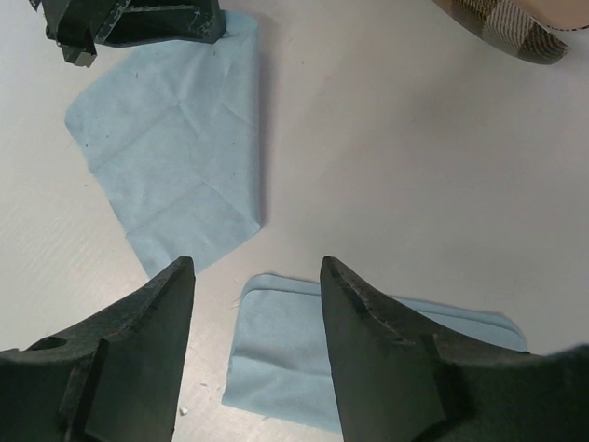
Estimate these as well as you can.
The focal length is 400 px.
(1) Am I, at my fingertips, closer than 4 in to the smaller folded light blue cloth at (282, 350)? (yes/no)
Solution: yes
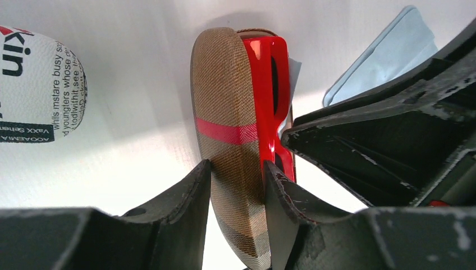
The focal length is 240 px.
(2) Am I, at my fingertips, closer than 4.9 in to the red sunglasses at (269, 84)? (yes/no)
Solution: yes
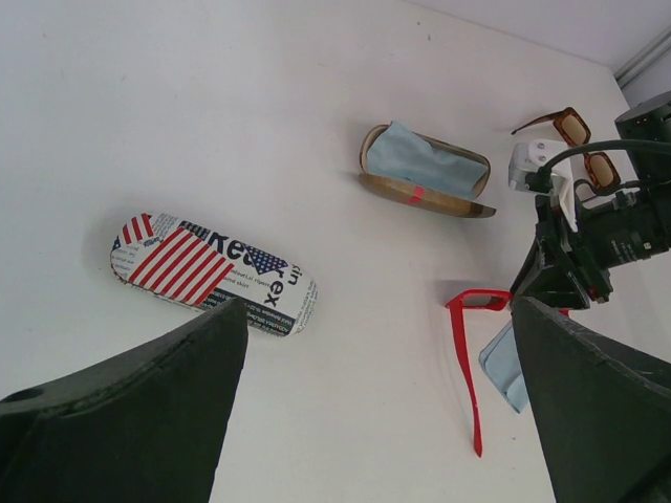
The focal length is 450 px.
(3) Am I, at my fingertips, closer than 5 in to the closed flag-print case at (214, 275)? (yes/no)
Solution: no
